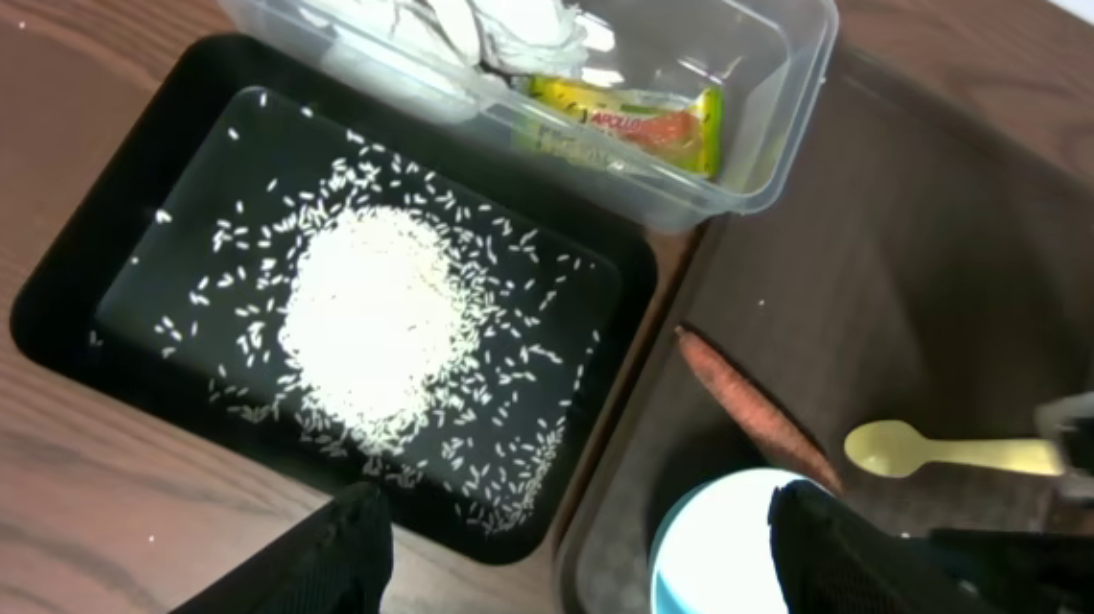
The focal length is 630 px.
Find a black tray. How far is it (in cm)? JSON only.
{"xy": [246, 121], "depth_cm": 35.0}
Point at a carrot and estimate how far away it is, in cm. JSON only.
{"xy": [757, 415], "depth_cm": 35.5}
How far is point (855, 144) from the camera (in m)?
0.423
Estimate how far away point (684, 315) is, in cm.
37.9
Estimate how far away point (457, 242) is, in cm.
35.9
